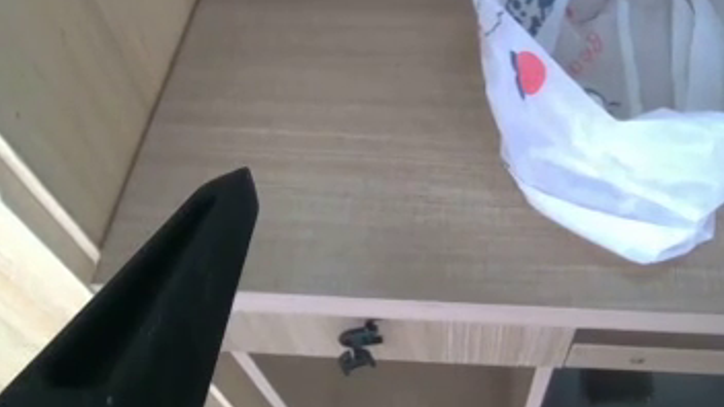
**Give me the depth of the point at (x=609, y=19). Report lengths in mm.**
551 mm

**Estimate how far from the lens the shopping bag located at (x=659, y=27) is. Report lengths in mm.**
538 mm

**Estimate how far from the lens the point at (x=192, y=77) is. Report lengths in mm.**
563 mm

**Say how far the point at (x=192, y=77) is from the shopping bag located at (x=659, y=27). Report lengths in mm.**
381 mm

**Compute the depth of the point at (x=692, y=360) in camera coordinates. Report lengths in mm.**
514 mm

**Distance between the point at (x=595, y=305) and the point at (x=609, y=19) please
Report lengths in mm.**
265 mm

